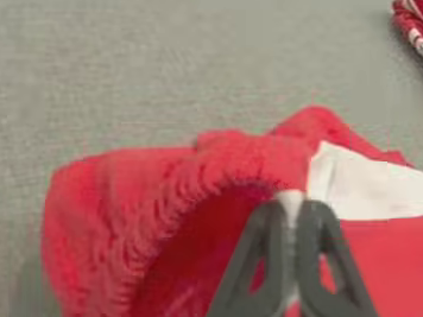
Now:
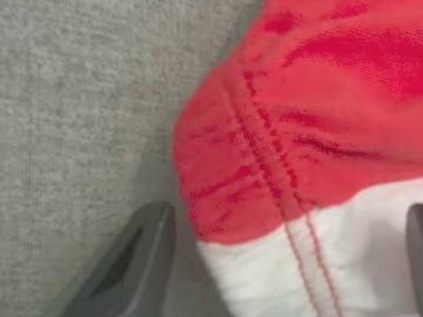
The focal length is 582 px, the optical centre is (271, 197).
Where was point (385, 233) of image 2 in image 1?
out of view
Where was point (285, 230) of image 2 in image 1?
out of view
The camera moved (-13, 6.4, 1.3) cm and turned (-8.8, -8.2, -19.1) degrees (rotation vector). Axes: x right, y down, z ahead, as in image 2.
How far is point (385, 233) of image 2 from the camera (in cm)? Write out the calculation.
In image 1: out of view, so can't triangulate
Depth by eye ≈ 10.8 cm
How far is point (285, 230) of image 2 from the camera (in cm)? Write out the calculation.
In image 1: out of view, so can't triangulate
Depth by eye ≈ 10.2 cm
